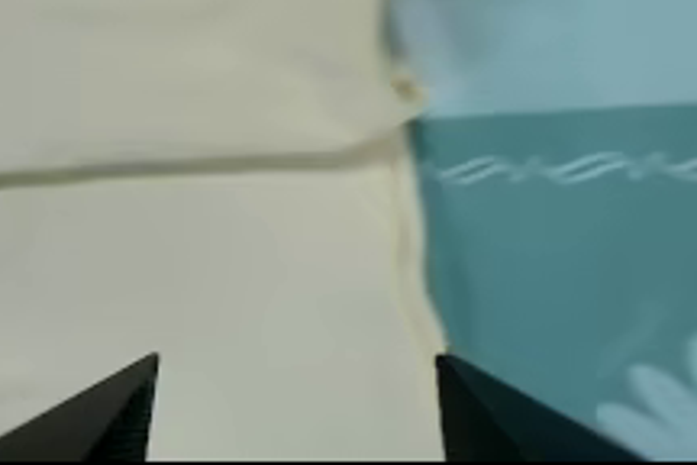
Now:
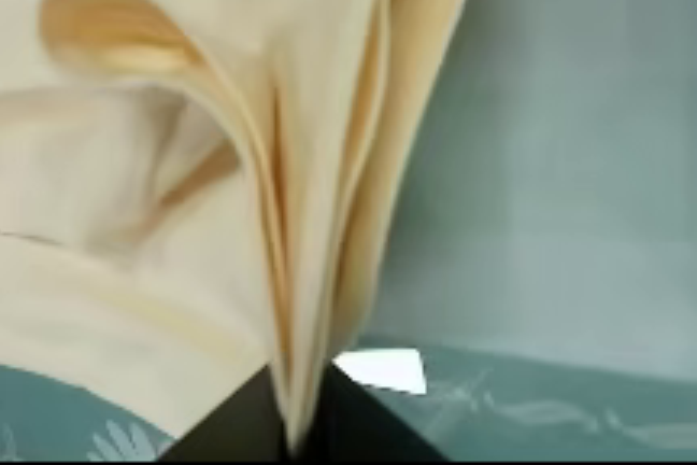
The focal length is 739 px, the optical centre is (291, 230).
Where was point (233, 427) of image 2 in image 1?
on the gripper
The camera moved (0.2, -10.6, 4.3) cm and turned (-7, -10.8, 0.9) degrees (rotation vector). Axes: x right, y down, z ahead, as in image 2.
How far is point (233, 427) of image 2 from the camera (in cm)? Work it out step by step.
Match in image 1: it moves with the camera, so can't triangulate
Depth by eye ≈ 14.5 cm
